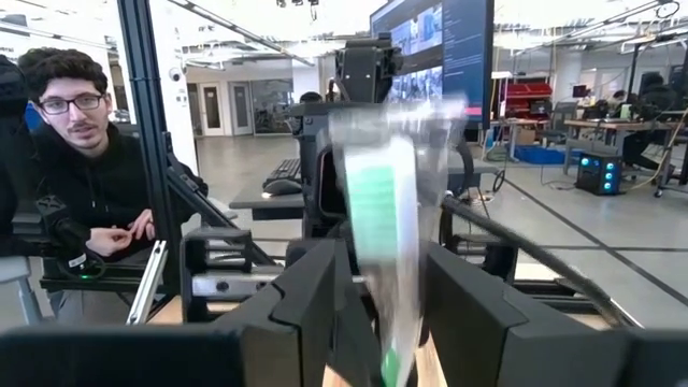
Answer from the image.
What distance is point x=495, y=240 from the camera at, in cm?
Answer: About 20.0 centimetres.
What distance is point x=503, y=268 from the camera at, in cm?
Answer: About 20.6 centimetres.
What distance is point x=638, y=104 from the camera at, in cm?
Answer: About 401.8 centimetres.
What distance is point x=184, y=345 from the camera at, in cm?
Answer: About 3.5 centimetres.
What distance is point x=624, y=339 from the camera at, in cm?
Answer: About 3.7 centimetres.
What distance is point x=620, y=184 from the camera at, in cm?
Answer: About 411.2 centimetres.
